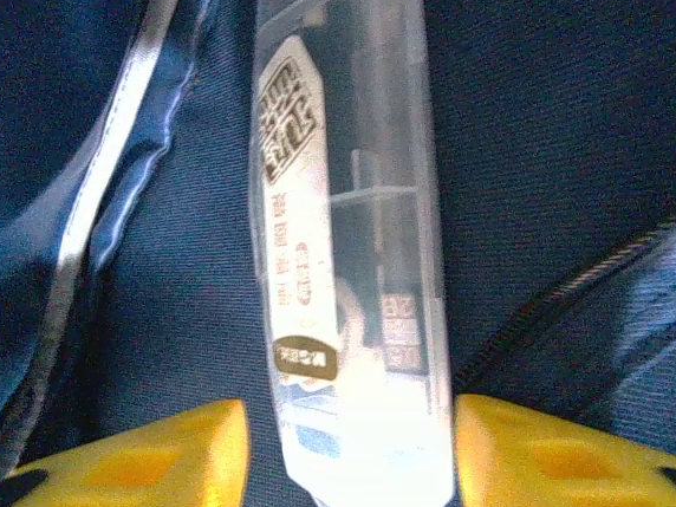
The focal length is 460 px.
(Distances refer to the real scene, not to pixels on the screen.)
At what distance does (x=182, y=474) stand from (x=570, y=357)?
0.222ft

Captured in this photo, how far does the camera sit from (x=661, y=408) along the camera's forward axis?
3.01 inches

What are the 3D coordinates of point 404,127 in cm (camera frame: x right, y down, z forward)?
(1.3, -2.4, 8.9)

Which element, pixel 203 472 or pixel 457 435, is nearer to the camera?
pixel 203 472

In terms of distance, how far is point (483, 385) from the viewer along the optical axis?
0.093m

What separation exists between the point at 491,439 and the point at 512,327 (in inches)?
0.95

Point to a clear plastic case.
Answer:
(345, 258)

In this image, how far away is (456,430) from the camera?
0.092 metres

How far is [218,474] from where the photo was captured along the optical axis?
3.05 inches

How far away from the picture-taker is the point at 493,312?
0.303 feet

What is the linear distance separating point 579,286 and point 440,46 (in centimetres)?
5.6

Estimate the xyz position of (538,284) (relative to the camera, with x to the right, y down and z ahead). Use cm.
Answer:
(3.8, 0.6, 8.7)

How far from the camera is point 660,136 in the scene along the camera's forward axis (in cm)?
7.5

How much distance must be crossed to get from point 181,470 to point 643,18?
102mm

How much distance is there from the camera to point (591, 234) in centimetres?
8.2

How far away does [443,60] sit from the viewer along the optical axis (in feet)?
0.312
